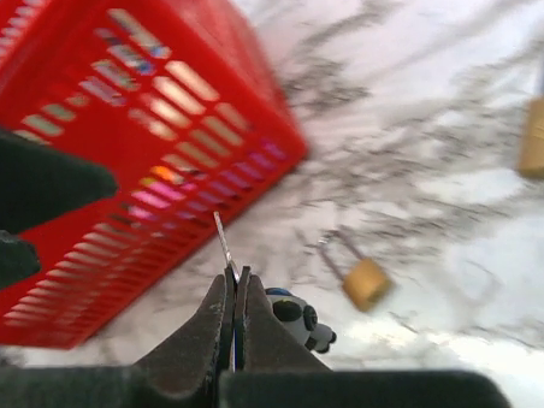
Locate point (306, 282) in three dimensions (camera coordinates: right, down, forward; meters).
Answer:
(0.027, 0.062, 0.370)

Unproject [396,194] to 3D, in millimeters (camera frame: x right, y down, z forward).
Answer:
(92, -7, 352)

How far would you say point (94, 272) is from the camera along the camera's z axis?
44.6 centimetres

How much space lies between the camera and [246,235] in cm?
44.1

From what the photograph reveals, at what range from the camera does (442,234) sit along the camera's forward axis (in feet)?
1.030

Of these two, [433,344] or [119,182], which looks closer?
[433,344]

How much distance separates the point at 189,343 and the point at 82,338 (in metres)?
0.500

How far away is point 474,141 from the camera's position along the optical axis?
1.076 ft

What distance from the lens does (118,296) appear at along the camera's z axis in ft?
1.604

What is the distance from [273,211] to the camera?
0.430 m

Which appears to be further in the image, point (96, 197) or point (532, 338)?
point (532, 338)

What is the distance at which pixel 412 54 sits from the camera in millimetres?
401

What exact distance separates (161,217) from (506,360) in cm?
28.7

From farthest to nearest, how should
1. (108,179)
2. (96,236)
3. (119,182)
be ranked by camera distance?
(96,236), (119,182), (108,179)

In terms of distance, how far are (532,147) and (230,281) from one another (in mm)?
231

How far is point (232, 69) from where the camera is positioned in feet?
1.105

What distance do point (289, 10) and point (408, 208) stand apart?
1.072 feet

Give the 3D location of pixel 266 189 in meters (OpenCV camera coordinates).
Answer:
(-0.005, -0.013, 0.443)

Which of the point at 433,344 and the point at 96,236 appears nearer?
the point at 433,344

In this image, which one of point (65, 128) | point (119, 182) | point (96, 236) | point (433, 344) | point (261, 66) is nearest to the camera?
point (433, 344)

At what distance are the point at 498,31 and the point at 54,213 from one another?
0.328 m

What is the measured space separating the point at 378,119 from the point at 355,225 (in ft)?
0.310

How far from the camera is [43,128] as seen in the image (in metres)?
0.313
